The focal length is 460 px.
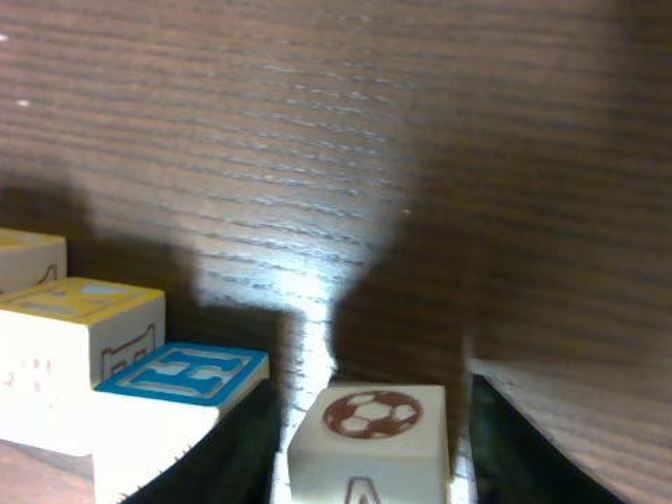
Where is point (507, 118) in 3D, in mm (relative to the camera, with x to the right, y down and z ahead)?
(38, -29, 97)

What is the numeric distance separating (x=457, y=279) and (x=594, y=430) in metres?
0.048

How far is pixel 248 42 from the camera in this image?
10.8 centimetres

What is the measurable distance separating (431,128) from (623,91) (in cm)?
4.1

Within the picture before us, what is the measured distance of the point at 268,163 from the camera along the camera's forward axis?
113 millimetres

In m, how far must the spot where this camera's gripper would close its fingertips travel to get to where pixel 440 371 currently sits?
0.025

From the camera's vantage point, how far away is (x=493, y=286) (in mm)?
104

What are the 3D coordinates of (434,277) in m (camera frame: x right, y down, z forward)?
(0.024, 0.006, 0.107)

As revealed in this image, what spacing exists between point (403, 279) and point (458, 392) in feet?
0.102

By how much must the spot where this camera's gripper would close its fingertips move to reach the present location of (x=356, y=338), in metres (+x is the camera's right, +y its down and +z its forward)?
(-0.001, -0.013, 0.019)

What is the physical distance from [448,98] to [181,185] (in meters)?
0.070

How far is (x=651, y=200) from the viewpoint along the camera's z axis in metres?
0.093

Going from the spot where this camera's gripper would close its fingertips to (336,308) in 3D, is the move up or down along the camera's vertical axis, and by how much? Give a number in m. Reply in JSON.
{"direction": "up", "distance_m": 0.020}

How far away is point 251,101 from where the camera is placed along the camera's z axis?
111 mm

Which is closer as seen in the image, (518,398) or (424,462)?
(424,462)

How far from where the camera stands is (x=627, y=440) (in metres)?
0.101

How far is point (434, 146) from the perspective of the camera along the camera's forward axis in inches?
4.02

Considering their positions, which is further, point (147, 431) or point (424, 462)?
point (147, 431)

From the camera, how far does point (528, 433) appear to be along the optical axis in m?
0.067

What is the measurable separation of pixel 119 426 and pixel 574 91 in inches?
4.73

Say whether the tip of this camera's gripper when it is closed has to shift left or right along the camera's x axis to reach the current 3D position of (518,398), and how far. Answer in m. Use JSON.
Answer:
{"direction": "right", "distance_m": 0.038}

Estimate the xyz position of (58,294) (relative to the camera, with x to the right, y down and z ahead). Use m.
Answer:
(-0.068, 0.011, 0.116)

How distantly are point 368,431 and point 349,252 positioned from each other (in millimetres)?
43

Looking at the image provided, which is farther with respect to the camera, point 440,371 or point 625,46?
point 440,371

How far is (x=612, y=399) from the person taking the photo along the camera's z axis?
101 millimetres
